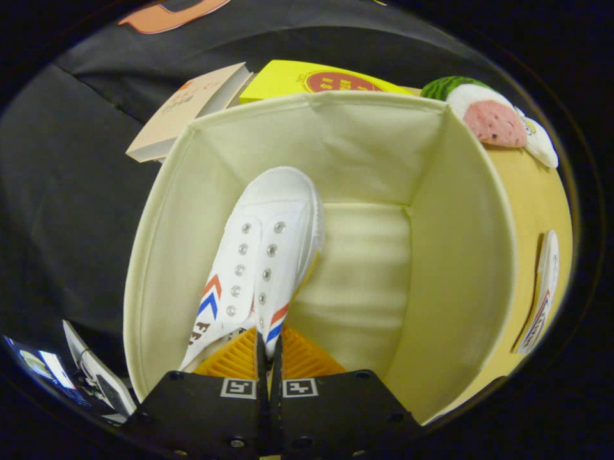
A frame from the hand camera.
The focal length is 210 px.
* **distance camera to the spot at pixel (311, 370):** 3.0 inches
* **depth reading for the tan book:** 8.5 inches
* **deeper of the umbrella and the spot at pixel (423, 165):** not in frame
